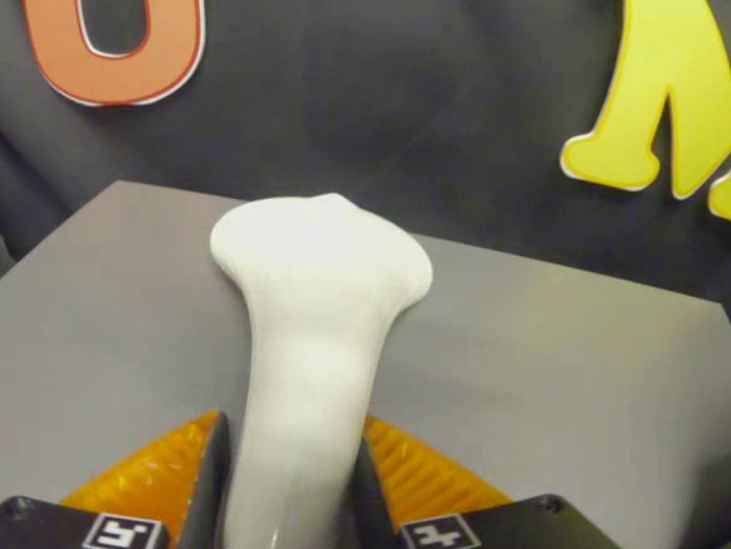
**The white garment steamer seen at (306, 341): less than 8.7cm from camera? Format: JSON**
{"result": false}

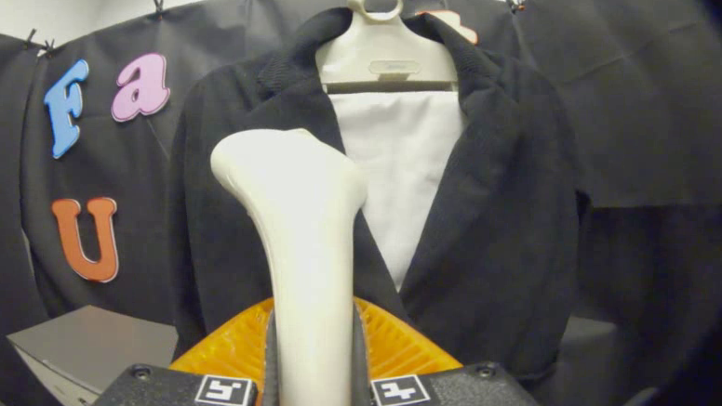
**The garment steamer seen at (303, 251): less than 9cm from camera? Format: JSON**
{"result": false}

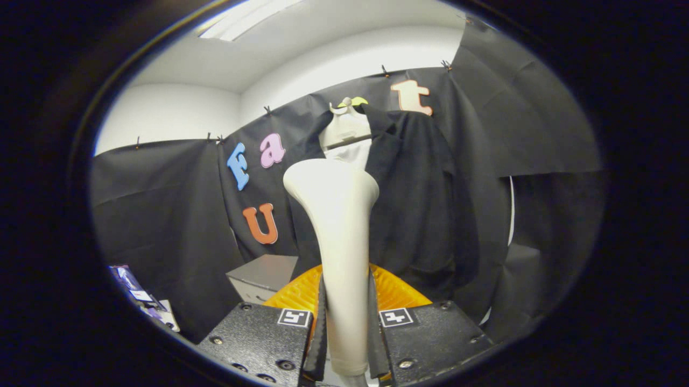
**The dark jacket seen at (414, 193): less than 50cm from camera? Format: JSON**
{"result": true}

